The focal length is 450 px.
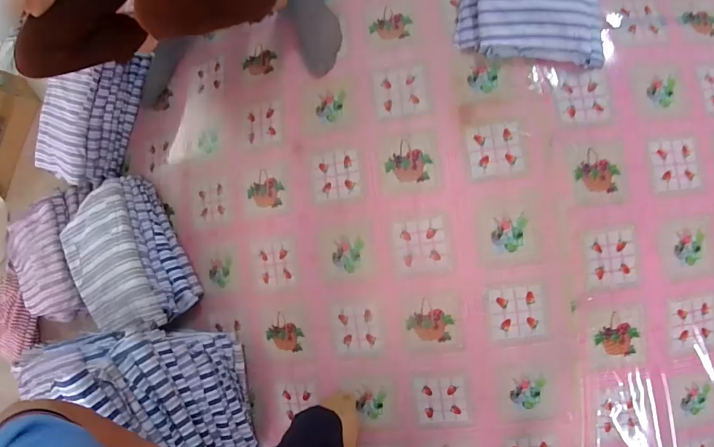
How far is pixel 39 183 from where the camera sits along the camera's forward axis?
1278 mm

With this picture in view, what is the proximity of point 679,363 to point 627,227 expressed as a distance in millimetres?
272

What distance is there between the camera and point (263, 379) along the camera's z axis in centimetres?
87.7

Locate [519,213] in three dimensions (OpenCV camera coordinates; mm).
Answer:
(275, -18, 725)

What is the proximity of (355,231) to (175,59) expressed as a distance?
0.645 metres

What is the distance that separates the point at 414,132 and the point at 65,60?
72.1 cm

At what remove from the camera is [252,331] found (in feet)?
2.923

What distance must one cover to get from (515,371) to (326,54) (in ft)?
2.281

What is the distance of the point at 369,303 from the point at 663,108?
0.658 metres

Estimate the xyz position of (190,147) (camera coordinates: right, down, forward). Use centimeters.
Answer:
(-38.2, -17.3, 96.0)

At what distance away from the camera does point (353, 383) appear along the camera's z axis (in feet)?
2.692

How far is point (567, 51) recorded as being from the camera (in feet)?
2.256

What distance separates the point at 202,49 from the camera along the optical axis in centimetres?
97.1

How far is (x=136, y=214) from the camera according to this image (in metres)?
0.908

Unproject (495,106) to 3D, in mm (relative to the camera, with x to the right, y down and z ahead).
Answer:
(242, -210, 747)

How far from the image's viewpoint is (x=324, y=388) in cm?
83.7

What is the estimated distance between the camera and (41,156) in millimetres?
953
